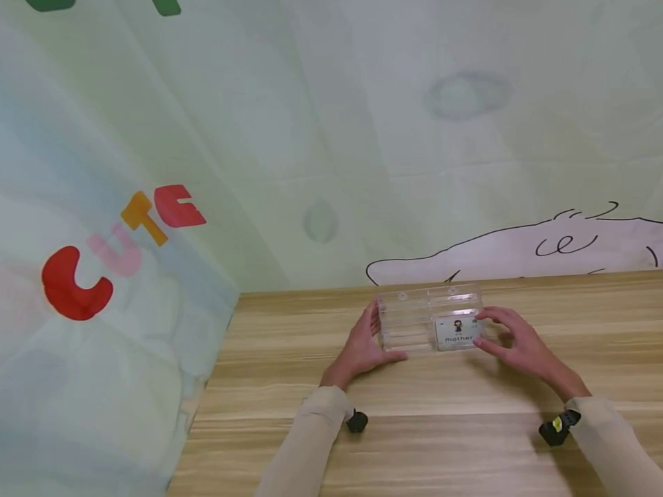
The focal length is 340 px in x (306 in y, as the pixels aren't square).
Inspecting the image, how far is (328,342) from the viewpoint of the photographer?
690 millimetres

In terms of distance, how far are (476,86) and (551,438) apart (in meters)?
0.556

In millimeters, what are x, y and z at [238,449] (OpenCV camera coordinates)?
(-156, 381, 605)

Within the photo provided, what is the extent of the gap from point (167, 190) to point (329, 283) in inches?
14.58

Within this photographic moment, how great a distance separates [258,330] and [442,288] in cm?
39.8

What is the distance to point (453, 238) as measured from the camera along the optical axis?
623 millimetres

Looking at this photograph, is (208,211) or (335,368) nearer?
(335,368)

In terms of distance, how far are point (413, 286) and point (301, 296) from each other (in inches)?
10.07

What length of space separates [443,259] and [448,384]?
0.265 meters

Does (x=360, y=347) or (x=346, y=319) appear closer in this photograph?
(x=360, y=347)

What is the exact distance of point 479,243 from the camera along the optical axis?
63.4 cm

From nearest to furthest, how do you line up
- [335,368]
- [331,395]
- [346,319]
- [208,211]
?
[331,395] → [335,368] → [208,211] → [346,319]

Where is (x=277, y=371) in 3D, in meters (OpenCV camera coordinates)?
(-0.102, 0.266, 0.677)

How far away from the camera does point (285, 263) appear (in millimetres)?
732

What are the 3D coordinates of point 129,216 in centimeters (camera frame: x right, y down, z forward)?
(-29.8, -5.3, 55.5)

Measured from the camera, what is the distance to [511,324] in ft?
1.727

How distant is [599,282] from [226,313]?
2.657ft

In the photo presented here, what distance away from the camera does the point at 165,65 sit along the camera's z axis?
1.456ft

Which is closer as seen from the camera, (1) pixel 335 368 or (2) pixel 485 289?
(1) pixel 335 368

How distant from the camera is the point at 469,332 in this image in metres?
0.608

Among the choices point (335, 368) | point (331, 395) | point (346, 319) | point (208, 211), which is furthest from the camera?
point (346, 319)

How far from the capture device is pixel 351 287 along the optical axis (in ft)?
2.553

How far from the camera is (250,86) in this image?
442 millimetres
